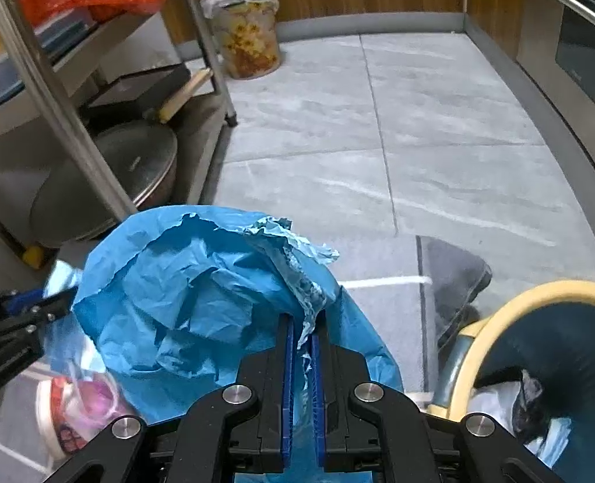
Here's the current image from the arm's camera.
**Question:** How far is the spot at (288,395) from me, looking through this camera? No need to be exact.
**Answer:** 8 centimeters

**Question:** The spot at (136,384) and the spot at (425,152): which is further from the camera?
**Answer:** The spot at (425,152)

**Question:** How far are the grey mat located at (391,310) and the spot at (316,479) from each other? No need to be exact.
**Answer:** 22 centimeters

